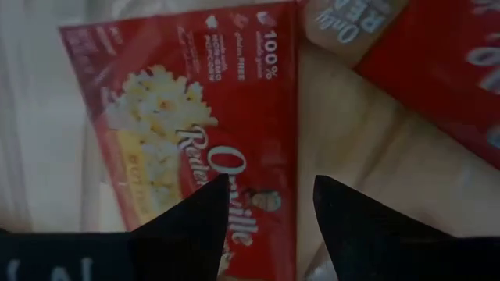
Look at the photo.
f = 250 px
Tell me whether the bag at <199, 140> is left or right of the end effector. -> left
From the wrist camera's point of view, how high or low is the bag at <199, 140> relative to the gripper's aim in cm? Just the number. Use signs: + is down. -> -1.7
How far is the bag at <199, 140> beyond where the jaws currently end, along the gripper axis in cm? Just the number. -> 1.2
